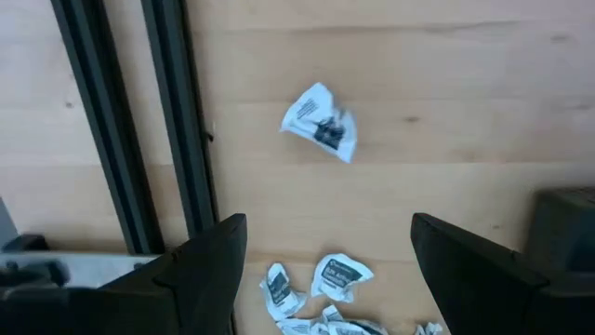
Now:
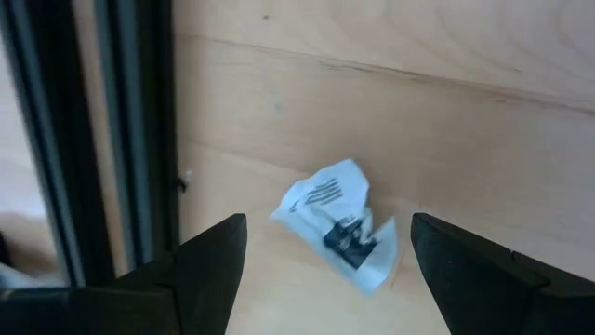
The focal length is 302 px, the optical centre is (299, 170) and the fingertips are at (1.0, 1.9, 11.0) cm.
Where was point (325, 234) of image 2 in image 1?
[314, 133]
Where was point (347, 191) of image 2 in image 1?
[320, 103]
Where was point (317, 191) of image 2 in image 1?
[302, 108]
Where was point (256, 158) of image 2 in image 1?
[259, 101]
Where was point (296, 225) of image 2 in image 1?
[295, 133]
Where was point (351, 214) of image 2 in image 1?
[326, 116]
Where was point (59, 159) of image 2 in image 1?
[117, 134]
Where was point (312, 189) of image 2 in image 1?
[299, 108]
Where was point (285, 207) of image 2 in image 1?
[286, 124]
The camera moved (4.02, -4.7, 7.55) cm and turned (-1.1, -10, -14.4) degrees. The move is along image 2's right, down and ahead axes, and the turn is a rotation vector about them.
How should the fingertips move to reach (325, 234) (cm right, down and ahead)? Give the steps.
In image 1: (314, 133)
Lens distortion: small
With the camera's turn undone = (314, 133) rotated by (1.1, 10, 14.4) degrees = (377, 138)
Parallax in y = 138 - 234 = -96 px
Pixels from centre = 138 - 170 = -32 px
Depth = (focal length · move down - pixels from centre · move ahead) / parallax = (302 · (-4.7) - (-32) · 7.55) / (-96) = (-1419.4 - (-241.6)) / (-96) = -1177.8 / (-96) = 12.3 cm
Right of the camera = (x - centre x) · depth / focal length = (325 - 299) · 12.3 / 302 = 1.1 cm
Down from the camera = (y - centre y) · depth / focal length = (234 - 170) · 12.3 / 302 = 2.6 cm
Offset = (right, down, depth) - fingertips = (1.1, 2.6, 12.3) - (1.0, 1.9, 11.0) = (0.1, 0.7, 1.3) cm
Between the fingers? maybe
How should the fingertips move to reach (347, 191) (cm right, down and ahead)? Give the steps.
In image 1: (320, 103)
Lens distortion: small
With the camera's turn undone = (320, 103) rotated by (1.1, 10, 14.4) degrees = (391, 109)
Parallax in y = 109 - 191 = -82 px
Pixels from centre = 109 - 170 = -61 px
Depth = (focal length · move down - pixels from centre · move ahead) / parallax = (302 · (-4.7) - (-61) · 7.55) / (-82) = (-1419.4 - (-460.55)) / (-82) = -958.85 / (-82) = 11.7 cm
Right of the camera = (x - centre x) · depth / focal length = (347 - 299) · 11.7 / 302 = 1.9 cm
Down from the camera = (y - centre y) · depth / focal length = (191 - 170) · 11.7 / 302 = 0.8 cm
Offset = (right, down, depth) - fingertips = (1.9, 0.8, 11.7) - (1.0, 1.9, 11.0) = (0.9, -1.1, 0.7) cm
Between the fingers? maybe
